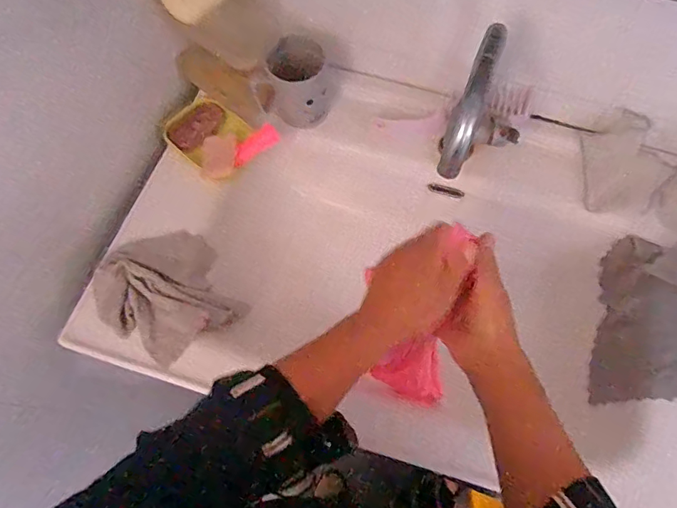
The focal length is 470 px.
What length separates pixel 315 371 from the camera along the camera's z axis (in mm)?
394

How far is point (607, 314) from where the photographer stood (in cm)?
63.9

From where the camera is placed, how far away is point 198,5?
0.61 meters

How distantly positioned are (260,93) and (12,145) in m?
0.29

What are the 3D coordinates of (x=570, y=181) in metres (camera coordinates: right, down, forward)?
(0.344, -0.107, 0.681)

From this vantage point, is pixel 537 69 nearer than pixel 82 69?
No

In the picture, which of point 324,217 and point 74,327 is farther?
point 324,217

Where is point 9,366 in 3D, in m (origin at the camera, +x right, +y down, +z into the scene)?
(-0.393, 0.135, 0.592)

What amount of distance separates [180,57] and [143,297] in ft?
1.11

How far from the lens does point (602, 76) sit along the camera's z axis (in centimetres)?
59.8

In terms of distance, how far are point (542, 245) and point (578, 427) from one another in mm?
270

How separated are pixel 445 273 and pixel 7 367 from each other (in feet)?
1.75

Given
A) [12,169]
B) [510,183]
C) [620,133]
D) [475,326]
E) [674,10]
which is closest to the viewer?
[475,326]

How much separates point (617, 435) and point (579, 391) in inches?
3.19

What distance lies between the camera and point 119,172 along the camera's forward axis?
2.073 ft

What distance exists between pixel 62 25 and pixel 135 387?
593 mm

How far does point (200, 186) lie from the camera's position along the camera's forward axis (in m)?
0.66

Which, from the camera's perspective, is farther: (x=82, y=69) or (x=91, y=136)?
(x=91, y=136)

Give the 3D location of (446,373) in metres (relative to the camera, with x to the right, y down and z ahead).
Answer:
(0.141, 0.154, 0.610)

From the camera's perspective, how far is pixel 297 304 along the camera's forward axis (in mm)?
740

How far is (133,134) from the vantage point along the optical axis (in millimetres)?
626

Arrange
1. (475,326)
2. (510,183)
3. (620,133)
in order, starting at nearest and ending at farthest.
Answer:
(475,326), (620,133), (510,183)

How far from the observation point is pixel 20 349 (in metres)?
0.60
